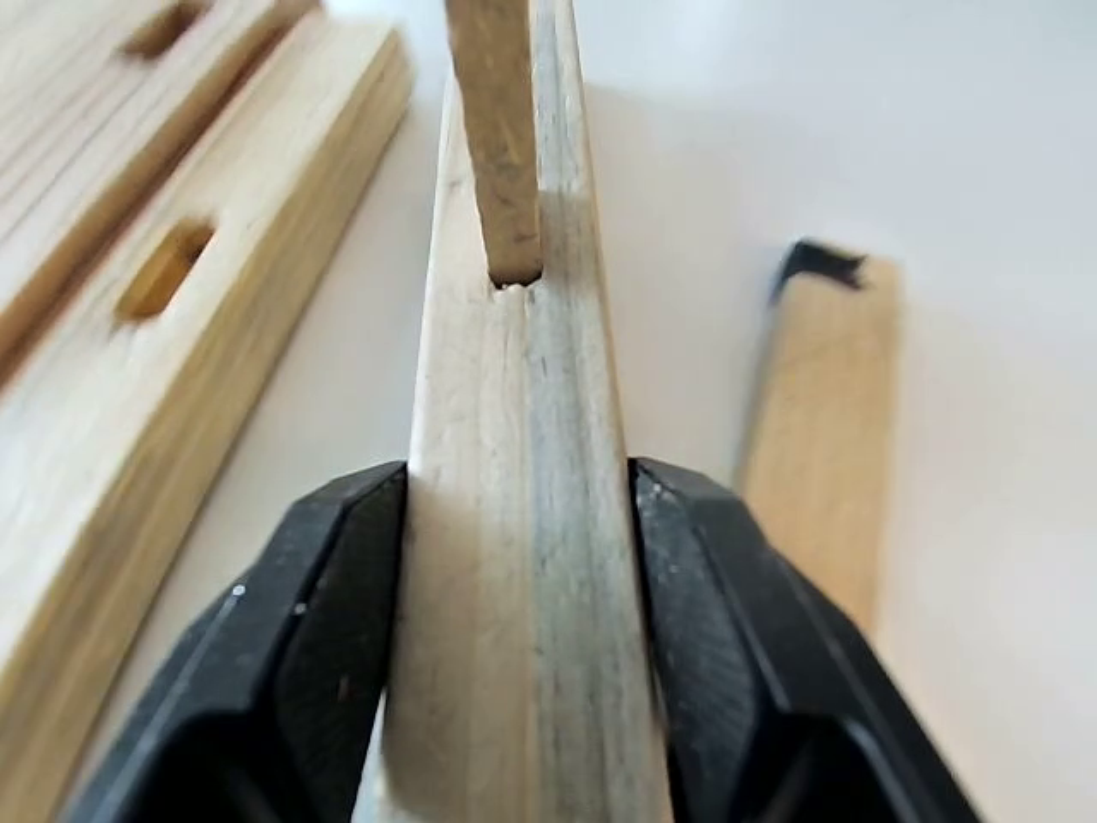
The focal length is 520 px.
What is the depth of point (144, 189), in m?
0.13
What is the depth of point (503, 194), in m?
0.10
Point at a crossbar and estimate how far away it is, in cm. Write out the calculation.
Pixel: (496, 122)
Opposite edges: (469, 145), (536, 141)
Apparent size = sqrt((536 - 469)^2 + (145 - 141)^2) = 67 px
Real size: about 1.1 cm
Depth = focal length * real size / apparent size = 520 * 1.1 / 67 = 8.5 cm
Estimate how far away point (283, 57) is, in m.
0.16
